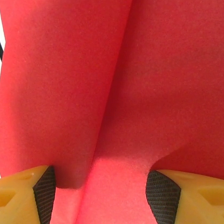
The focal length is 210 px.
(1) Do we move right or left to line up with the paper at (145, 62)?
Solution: Right for the paper at (145, 62).
